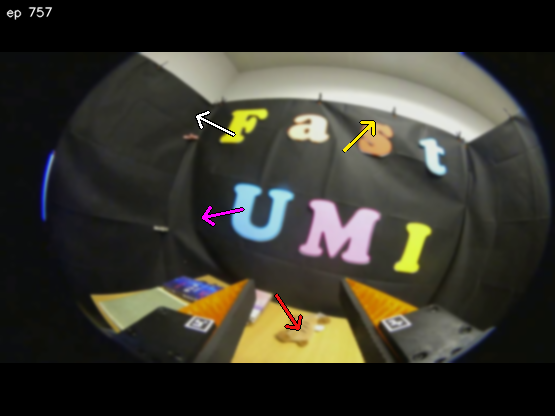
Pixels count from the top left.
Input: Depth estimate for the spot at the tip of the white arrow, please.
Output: roughly 1.155 metres
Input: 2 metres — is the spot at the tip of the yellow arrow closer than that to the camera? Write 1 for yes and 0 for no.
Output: 1
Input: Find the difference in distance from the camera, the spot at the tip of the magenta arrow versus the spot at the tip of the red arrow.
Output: roughly 0.629 metres
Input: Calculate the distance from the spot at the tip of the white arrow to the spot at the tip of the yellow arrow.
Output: roughly 1.322 metres
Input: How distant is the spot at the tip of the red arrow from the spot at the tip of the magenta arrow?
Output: roughly 0.936 metres
